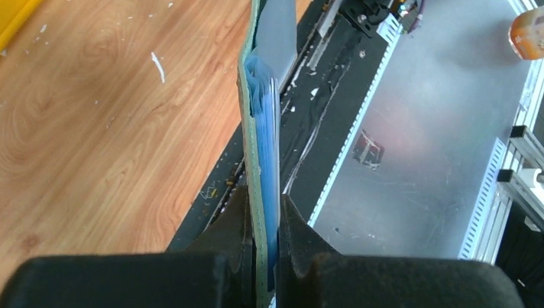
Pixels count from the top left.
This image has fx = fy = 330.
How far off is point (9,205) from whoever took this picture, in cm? 28.8 cm
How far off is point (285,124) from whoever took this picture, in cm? 43.2 cm
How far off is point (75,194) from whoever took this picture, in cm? 31.4 cm
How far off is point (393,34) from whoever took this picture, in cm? 53.6 cm
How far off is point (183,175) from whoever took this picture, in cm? 36.6 cm
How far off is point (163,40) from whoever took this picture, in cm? 35.6 cm
